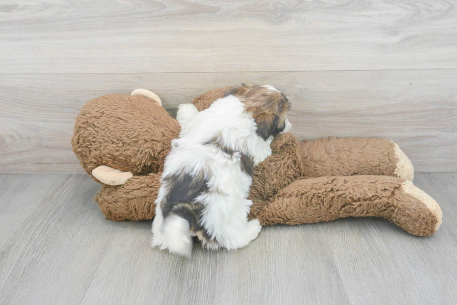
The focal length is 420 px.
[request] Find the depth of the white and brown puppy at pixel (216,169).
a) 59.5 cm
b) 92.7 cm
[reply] a
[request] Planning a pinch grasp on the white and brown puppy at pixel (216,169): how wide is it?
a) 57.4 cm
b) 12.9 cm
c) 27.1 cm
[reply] b
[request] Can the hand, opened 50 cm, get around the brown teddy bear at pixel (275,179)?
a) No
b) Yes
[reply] b
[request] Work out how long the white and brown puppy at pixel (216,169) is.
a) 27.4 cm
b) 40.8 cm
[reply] a
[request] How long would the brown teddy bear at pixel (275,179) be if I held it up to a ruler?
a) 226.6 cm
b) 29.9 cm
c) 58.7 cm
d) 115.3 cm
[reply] c
